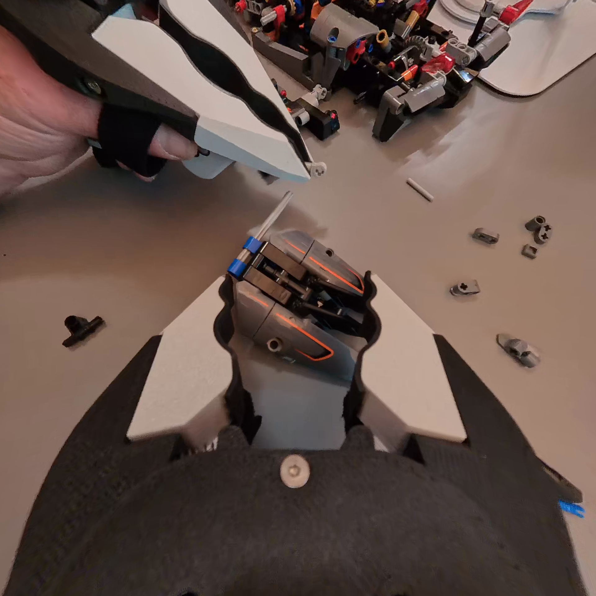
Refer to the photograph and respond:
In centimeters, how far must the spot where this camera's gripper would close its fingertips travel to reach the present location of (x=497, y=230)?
14.5

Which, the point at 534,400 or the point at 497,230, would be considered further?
the point at 497,230

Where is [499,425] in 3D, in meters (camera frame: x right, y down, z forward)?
(0.050, 0.031, 0.062)

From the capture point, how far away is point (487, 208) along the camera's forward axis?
181 millimetres

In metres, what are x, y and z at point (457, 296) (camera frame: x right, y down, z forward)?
(0.103, -0.001, 0.162)

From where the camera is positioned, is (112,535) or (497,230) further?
(497,230)

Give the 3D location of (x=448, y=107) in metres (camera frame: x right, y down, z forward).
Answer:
(0.117, -0.149, 0.195)

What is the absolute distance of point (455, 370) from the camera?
0.250 feet

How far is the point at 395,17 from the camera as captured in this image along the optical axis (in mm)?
191

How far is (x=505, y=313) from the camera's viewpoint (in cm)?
15.8

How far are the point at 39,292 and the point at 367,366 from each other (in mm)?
213

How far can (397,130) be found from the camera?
7.50 inches

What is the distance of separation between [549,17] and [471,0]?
0.258 ft

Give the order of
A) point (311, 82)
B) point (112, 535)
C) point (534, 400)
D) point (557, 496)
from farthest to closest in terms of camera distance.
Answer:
point (311, 82) → point (534, 400) → point (557, 496) → point (112, 535)

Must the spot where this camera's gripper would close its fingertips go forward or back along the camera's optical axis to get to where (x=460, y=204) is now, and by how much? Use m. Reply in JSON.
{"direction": "forward", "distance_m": 0.030}

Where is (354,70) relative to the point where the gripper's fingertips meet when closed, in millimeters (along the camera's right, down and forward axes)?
(46, -172, 53)

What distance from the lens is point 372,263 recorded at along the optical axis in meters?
0.170

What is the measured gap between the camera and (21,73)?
10.3 cm

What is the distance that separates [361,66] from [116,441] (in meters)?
0.275

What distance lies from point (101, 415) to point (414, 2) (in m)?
0.299

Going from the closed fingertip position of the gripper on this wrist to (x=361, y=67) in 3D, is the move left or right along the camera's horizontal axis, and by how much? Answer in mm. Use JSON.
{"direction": "right", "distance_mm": 50}

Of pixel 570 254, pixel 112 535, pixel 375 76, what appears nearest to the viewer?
pixel 112 535

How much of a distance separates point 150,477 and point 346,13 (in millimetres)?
275

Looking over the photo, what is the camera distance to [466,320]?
157 millimetres

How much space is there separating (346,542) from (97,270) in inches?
7.97

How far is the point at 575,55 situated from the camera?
224 mm

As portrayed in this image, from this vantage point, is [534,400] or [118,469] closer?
[118,469]
